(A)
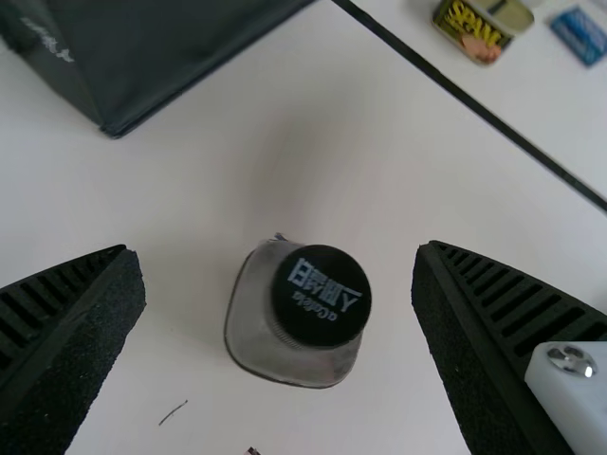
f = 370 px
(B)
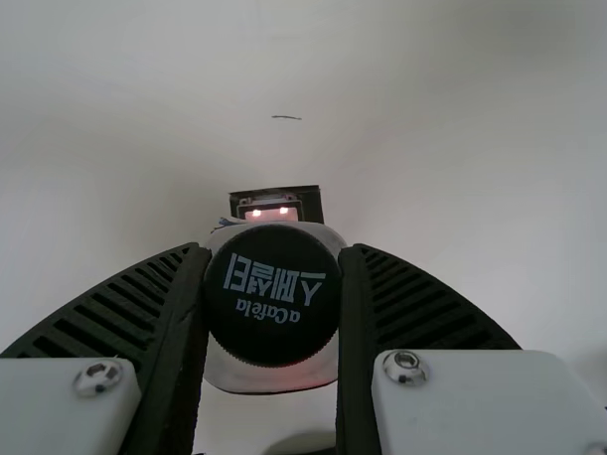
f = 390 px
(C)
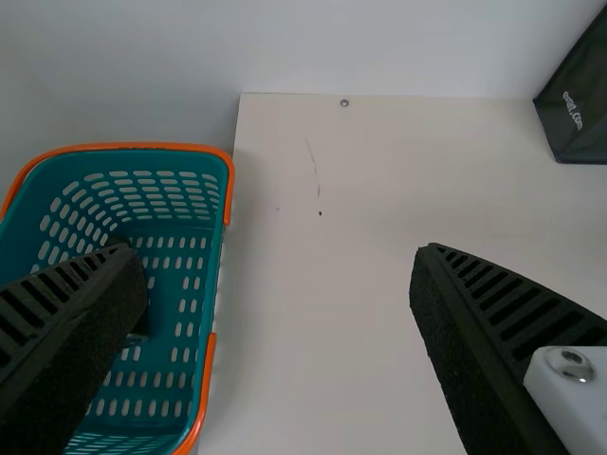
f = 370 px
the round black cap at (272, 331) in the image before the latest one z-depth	10.6 cm
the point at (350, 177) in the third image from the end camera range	33.8 cm
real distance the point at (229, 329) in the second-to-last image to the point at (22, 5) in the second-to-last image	31.7 cm
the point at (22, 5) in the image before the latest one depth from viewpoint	27.8 cm
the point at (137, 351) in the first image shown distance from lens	25.9 cm
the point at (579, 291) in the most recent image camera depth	45.7 cm
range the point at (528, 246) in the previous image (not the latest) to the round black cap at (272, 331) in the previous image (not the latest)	31.0 cm
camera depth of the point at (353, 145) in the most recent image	55.7 cm
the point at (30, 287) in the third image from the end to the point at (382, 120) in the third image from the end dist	33.5 cm
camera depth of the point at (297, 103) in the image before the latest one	31.0 cm
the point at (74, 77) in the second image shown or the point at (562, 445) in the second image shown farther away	The point at (74, 77) in the second image shown
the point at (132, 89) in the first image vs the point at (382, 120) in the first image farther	The point at (382, 120) in the first image
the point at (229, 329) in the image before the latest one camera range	10.6 cm
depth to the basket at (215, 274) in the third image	40.0 cm
